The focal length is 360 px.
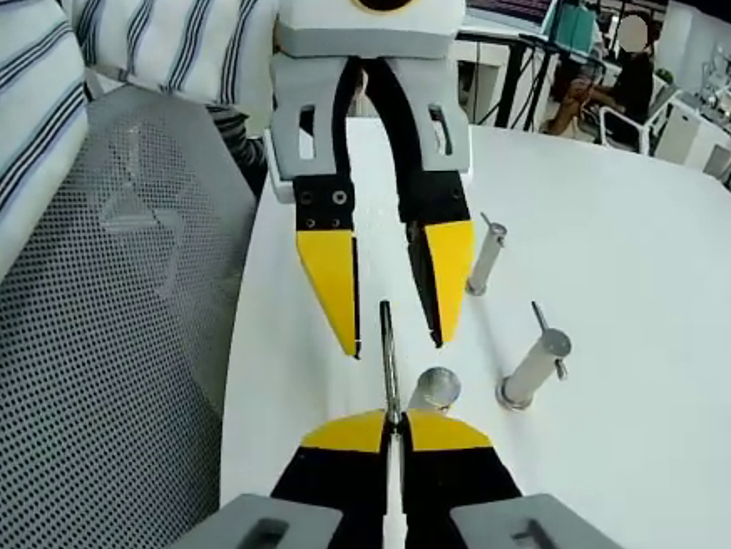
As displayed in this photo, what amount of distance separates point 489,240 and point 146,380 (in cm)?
24.8

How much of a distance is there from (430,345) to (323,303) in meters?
0.134

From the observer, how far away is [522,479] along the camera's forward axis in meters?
0.171

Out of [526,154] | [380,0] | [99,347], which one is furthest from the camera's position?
[526,154]

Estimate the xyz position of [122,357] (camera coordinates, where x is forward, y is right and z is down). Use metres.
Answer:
(0.173, -0.145, 0.052)

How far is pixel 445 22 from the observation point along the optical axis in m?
0.114

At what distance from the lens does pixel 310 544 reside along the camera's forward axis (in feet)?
0.151

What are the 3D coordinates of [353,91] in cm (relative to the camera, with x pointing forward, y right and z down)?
(15.0, -0.6, -8.5)

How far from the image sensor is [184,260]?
0.248 meters

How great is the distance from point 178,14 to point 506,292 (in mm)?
330

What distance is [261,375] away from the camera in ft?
0.704

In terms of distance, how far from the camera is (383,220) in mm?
338

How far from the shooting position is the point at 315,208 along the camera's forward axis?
0.414 feet

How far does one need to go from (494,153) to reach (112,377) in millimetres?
515

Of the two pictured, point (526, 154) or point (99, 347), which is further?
point (526, 154)

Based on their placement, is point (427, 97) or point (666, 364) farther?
point (666, 364)

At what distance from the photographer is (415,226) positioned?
5.23 inches
